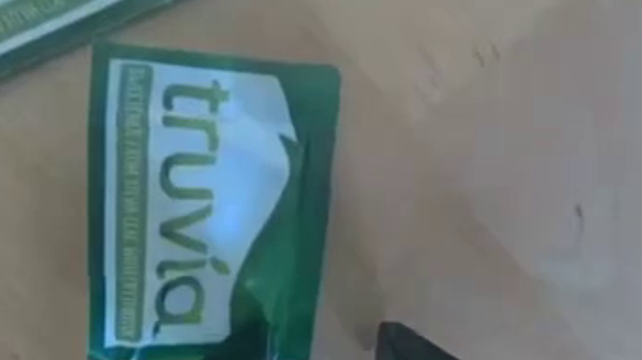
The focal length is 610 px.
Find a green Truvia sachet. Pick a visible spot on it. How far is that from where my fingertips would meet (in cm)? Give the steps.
Where the fingertips would meet: pixel (320, 354), depth ~ 10.9 cm
Green Truvia sachet: pixel (213, 124), depth ~ 9.6 cm
Forward = object depth - fingertip depth = 9.6 - 10.9 = -1.3 cm
Right of the fingertips ~ -1.8 cm
Down from the fingertips ~ -3.9 cm
Distance = sqrt(forward**2 + right**2 + down**2) = sqrt((-1.3)**2 + (-1.8)**2 + (-3.9)**2) = 4.5 cm
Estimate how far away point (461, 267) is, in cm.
10.7
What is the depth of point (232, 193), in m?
0.098
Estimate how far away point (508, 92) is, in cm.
10.0
